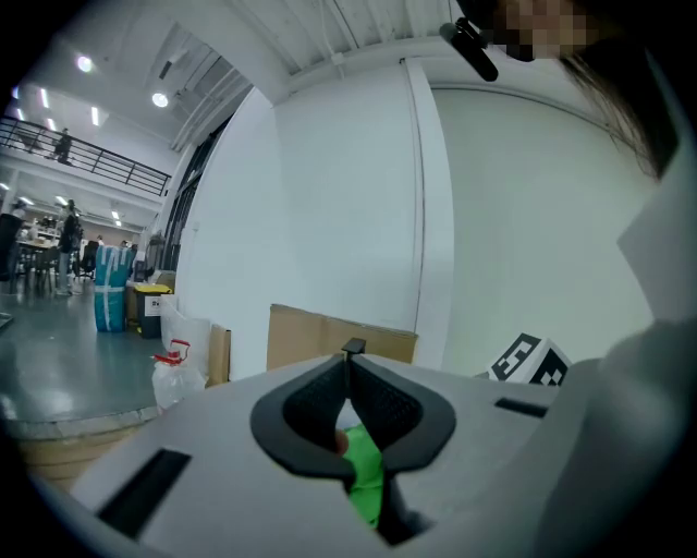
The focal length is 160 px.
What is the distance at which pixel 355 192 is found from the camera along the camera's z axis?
0.633m

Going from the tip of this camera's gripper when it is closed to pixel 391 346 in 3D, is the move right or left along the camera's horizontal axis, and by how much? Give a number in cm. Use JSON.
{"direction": "right", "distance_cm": 13.1}

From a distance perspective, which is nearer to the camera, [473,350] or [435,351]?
[435,351]

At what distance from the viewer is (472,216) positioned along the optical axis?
608 mm

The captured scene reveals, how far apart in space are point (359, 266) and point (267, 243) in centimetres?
51.8

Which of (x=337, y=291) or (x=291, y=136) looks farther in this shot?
(x=291, y=136)

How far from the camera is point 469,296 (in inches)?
23.01

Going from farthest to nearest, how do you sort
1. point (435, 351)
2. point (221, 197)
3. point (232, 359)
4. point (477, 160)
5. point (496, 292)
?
1. point (221, 197)
2. point (232, 359)
3. point (477, 160)
4. point (496, 292)
5. point (435, 351)

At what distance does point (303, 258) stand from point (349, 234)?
0.730 ft

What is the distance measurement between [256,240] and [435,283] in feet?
2.888

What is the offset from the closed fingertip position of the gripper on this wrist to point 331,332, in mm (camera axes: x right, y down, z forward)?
(-62, 146, 456)

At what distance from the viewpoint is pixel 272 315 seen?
2.267 feet

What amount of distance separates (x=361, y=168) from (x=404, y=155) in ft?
0.633

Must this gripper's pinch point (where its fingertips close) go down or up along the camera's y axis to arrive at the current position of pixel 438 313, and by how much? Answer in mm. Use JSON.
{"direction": "down", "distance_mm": 55}

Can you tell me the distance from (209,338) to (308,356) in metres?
0.793

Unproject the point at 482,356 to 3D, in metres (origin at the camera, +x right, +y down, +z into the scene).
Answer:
(0.567, 0.333, 0.527)

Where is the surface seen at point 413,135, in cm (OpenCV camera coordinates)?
(29.4, -62.5, 56.2)

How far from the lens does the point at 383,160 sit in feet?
1.974

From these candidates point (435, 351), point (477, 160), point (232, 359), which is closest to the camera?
point (435, 351)

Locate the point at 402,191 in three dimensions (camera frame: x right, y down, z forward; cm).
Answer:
(20.9, -32.2, 55.7)

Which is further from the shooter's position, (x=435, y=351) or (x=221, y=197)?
(x=221, y=197)

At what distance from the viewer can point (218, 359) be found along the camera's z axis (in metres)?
0.786

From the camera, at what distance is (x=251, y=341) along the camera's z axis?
0.755 meters

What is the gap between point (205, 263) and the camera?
3.531ft

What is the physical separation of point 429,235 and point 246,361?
3.409 feet

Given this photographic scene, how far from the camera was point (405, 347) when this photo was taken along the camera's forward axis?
1.515ft

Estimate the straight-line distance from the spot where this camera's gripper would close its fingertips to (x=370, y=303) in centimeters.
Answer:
44.9
